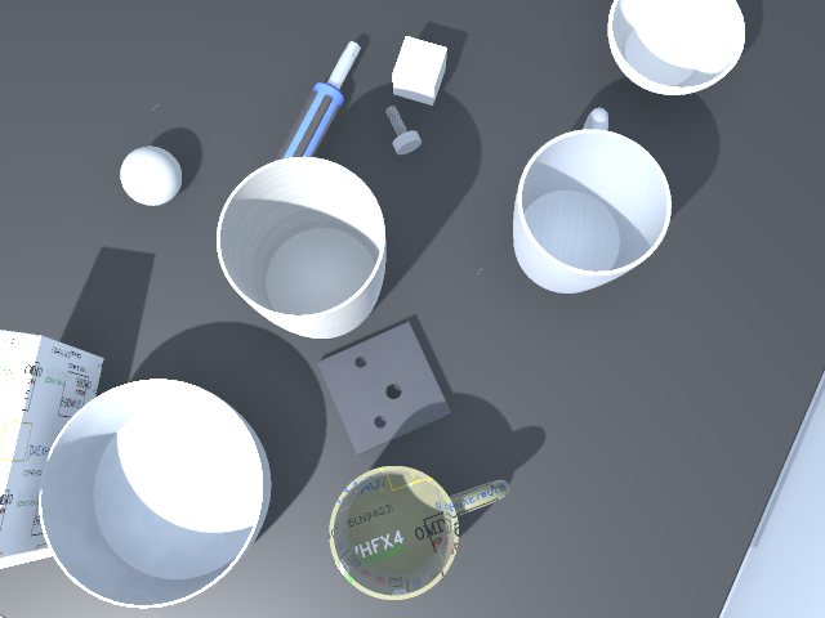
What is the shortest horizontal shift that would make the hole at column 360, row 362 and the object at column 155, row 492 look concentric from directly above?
0.142 m.
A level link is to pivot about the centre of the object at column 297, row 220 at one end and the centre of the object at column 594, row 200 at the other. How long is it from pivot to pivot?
0.171 m.
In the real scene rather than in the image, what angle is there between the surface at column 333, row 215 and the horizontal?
84°.
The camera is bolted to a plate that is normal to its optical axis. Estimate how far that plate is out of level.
11°.
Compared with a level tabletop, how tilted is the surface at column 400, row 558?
0°.
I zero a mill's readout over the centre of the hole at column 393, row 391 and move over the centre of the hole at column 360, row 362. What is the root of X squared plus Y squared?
0.029 m.
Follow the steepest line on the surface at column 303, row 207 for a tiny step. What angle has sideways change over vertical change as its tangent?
5°.
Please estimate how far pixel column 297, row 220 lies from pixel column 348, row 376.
0.109 m.
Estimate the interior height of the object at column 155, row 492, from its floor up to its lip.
0.062 m.
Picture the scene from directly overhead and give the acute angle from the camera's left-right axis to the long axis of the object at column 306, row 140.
65°.
